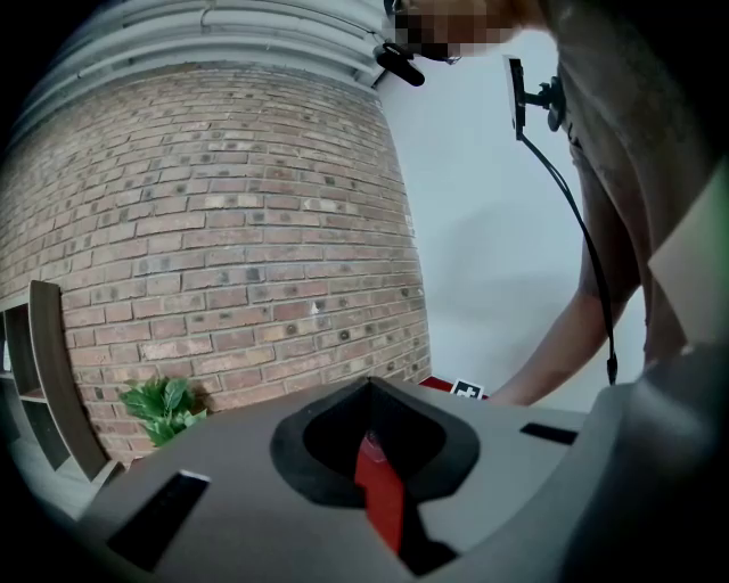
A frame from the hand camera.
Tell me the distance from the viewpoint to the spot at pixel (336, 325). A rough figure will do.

577 mm.

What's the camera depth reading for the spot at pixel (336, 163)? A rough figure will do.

619 mm.

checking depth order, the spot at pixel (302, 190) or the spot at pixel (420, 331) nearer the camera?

The spot at pixel (302, 190).

